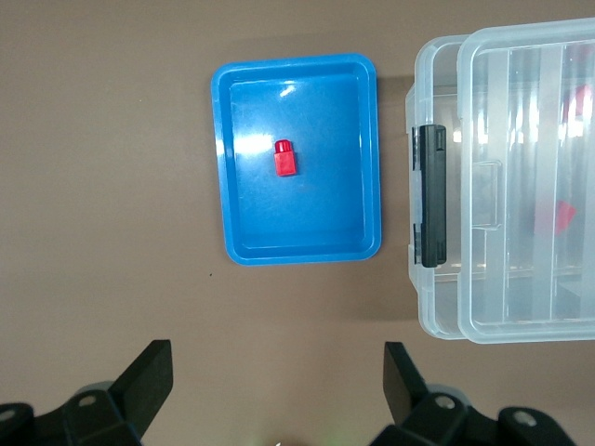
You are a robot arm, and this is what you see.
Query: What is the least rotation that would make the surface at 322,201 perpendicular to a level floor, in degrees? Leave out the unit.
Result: 89
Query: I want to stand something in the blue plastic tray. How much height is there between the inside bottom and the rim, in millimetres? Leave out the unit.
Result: 26
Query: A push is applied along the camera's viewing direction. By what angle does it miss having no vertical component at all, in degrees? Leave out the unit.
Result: 81
